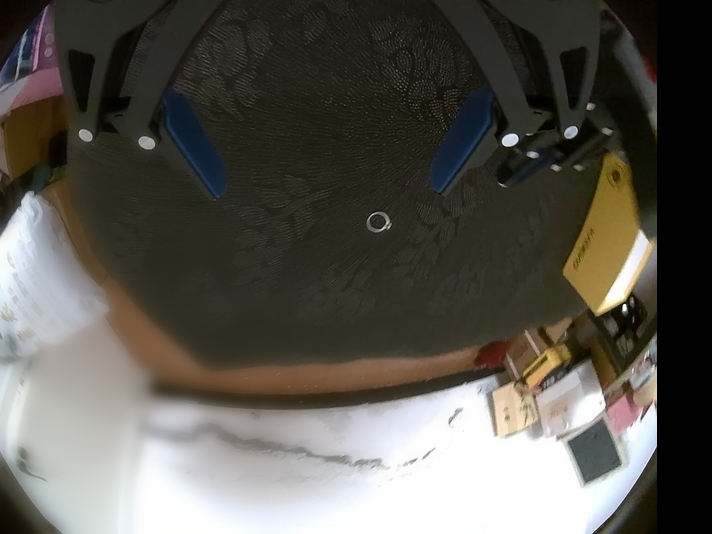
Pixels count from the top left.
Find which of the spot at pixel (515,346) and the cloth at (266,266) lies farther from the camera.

the spot at pixel (515,346)

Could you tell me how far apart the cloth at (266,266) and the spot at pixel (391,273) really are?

133 mm

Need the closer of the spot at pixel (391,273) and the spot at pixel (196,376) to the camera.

the spot at pixel (391,273)

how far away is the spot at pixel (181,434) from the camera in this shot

1086 mm

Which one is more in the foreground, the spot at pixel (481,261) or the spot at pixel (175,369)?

the spot at pixel (481,261)

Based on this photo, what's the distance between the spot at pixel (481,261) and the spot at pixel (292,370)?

1157 mm

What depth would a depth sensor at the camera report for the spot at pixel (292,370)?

1218 mm

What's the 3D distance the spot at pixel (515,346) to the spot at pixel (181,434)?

2157 mm

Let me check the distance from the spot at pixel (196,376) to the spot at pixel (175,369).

136 mm

